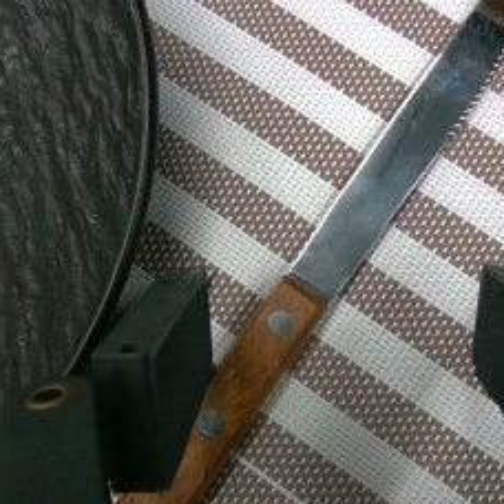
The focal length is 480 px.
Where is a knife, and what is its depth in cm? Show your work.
Position in the image: (264, 354)
Edges: (302, 252), (343, 281)
Apparent size = √((343 - 302)² + (281 - 252)²) = 50 px
Real size ≈ 1.3 cm
Distance = focal length × real size / apparent size = 480 × 1.3 / 50 = 12.5 cm
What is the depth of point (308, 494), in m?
0.120
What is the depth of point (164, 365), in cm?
7.1
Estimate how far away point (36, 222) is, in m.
0.121
